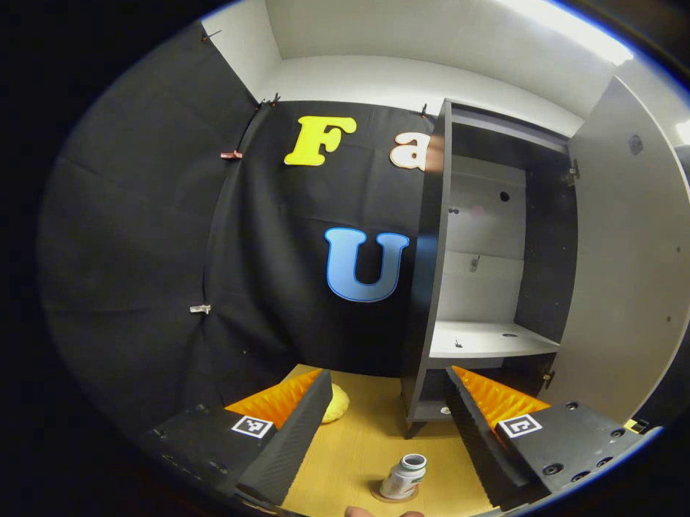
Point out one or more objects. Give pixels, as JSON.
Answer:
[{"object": "small white plastic bottle", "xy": [406, 475]}, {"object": "wooden table", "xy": [358, 450]}]

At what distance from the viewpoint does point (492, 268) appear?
0.63m

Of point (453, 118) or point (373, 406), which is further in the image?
point (373, 406)

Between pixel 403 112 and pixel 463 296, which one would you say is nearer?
pixel 463 296

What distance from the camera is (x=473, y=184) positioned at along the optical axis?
0.65 metres

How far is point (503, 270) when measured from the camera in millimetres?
624

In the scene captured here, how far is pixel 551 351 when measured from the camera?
1.135ft

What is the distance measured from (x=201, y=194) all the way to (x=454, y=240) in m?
0.91

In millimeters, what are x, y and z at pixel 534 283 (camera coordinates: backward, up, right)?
(-526, -85, 549)

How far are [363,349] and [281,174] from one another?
2.809 feet

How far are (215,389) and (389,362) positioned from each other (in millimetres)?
787

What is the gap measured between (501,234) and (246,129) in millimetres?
1165

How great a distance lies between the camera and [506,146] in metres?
0.46

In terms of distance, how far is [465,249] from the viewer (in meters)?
0.66

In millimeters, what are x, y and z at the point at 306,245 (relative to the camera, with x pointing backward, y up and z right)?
(-889, 54, -146)

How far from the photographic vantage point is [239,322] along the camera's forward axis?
874 millimetres

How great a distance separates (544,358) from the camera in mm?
387

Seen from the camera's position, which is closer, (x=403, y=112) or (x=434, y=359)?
(x=434, y=359)
